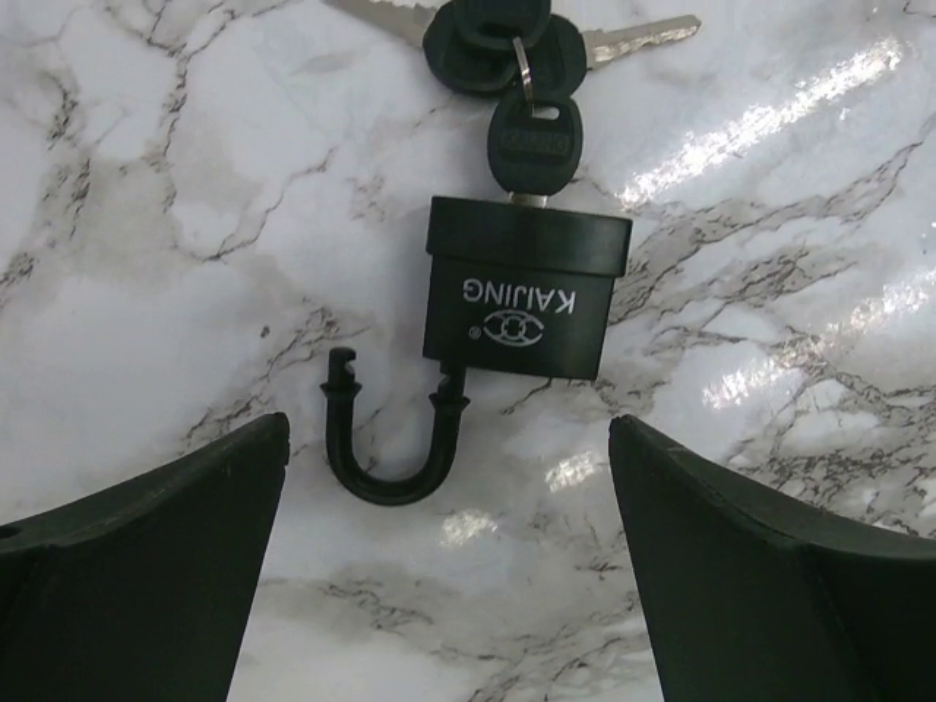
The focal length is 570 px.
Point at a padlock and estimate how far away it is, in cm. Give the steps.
Location: (521, 284)
Opposite edges: (431, 278), (611, 301)
Apparent size = sqrt((611 - 431)^2 + (301 - 278)^2) = 181 px
Physical size: about 5.1 cm
Depth = focal length * physical size / apparent size = 570 * 5.1 / 181 = 16.1 cm
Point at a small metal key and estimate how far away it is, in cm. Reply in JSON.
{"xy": [443, 43], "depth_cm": 16.2}
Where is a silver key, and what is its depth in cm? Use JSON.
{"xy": [629, 40], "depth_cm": 17.2}
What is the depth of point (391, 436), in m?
0.194
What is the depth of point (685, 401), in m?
0.195
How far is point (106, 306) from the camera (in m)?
0.183
